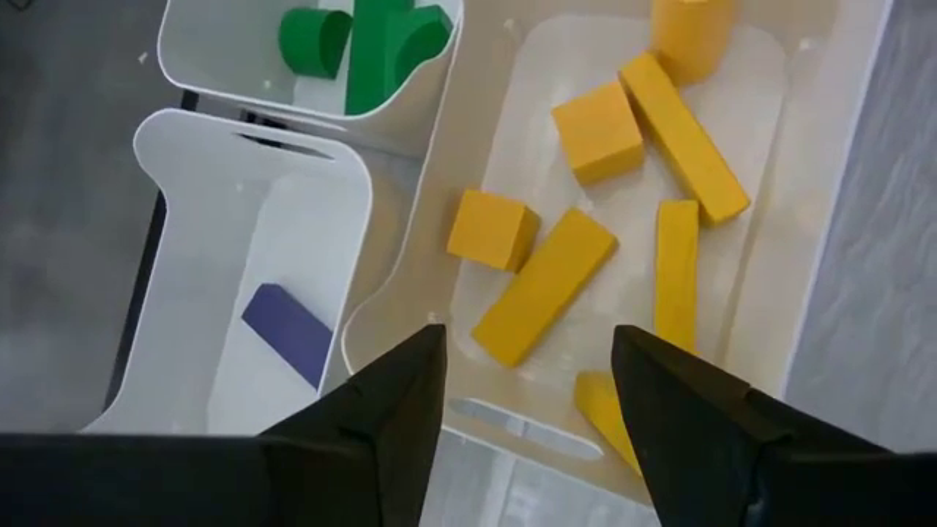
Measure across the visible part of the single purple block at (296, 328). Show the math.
Actual span ≈ 2.7 cm
Opposite edges: (276, 350), (311, 313)
Span in the image = √((311 − 276)² + (350 − 313)²) = 51 px
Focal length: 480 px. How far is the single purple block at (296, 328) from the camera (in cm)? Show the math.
Distance from the camera = focal length × actual span ÷ span in the image = 480 × 2.7 ÷ 51 = 25.4 cm
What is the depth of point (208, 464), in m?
0.036
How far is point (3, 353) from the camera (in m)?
1.790
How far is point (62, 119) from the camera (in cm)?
177.3
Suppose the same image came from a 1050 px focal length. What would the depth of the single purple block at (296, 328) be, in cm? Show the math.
Distance from the camera = focal length × actual span ÷ span in the image = 1050 × 2.7 ÷ 51 = 55.6 cm
